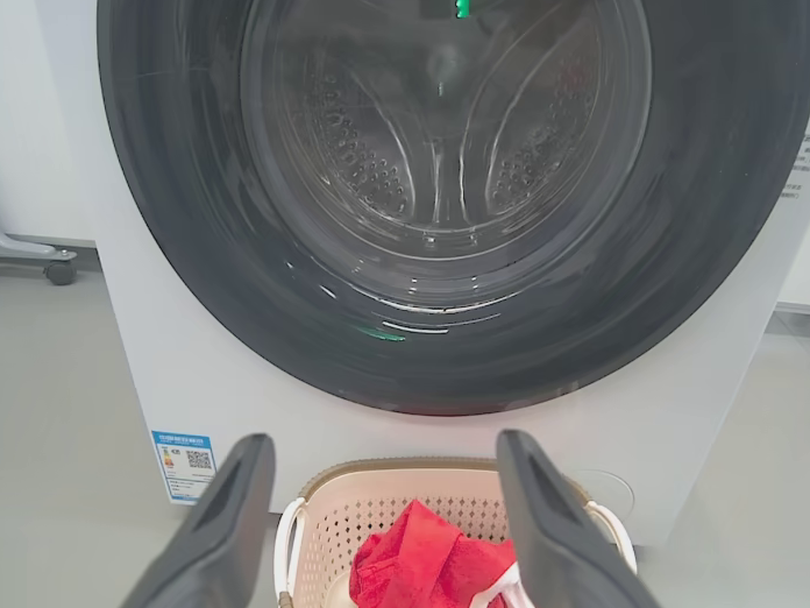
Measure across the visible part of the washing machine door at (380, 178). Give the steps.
Real size ≈ 46.9 cm
Endpoints: (127, 178), (786, 178)
Apparent size = 786 − 127 = 659 px
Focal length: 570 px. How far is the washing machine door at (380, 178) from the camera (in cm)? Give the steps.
Depth = focal length × real size / apparent size = 570 × 46.9 / 659 = 40.6 cm
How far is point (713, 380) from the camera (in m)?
0.520
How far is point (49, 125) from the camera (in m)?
0.977
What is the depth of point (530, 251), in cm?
48.3
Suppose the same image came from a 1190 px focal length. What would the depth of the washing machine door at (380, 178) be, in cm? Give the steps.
Depth = focal length × real size / apparent size = 1190 × 46.9 / 659 = 84.7 cm
